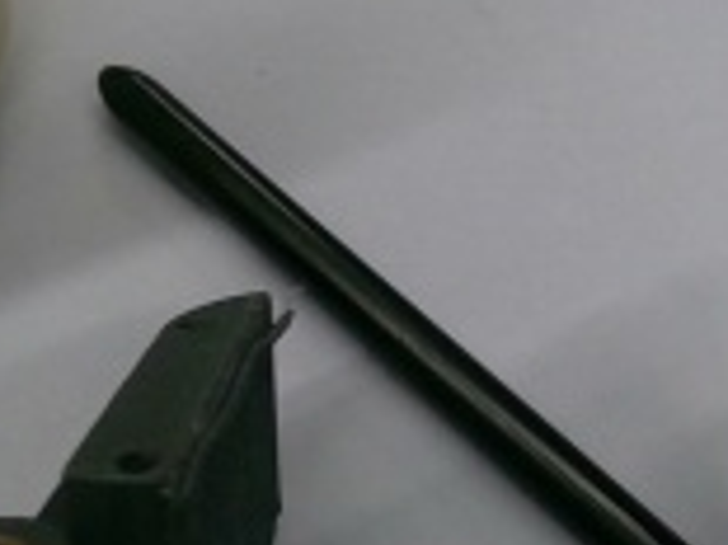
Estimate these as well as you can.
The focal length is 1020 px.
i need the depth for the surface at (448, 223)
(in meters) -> 0.127 meters.
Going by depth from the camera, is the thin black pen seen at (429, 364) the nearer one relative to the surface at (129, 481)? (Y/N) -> N.
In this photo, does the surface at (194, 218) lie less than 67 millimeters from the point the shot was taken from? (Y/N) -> N.
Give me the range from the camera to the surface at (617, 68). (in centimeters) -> 13.9 centimeters.
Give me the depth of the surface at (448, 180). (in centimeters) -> 13.0 centimeters.
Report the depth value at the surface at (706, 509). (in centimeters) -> 10.8 centimeters.
